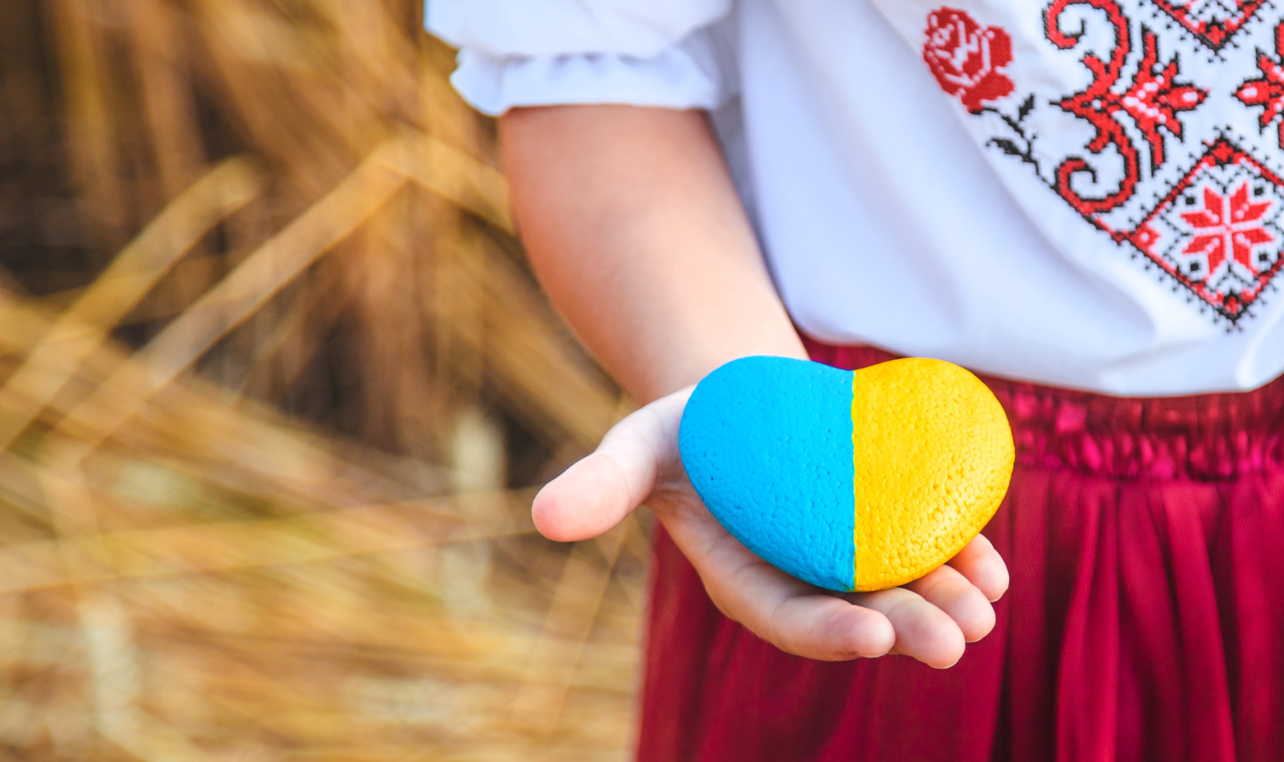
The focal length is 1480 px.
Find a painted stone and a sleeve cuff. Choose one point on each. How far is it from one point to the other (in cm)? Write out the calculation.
Painted stone: at (848, 464), depth ≈ 37.2 cm
Sleeve cuff: at (597, 79), depth ≈ 42.8 cm
Gap in the image plane ≈ 12.6 cm
Depth gap = 42.8 − 37.2 = 5.6 cm
Total distance = √(gap in the image plane² + depth gap²) = √(12.6² + 5.6²) = 13.8 cm
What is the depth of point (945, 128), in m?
0.397
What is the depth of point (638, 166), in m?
0.430
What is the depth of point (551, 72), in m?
0.431
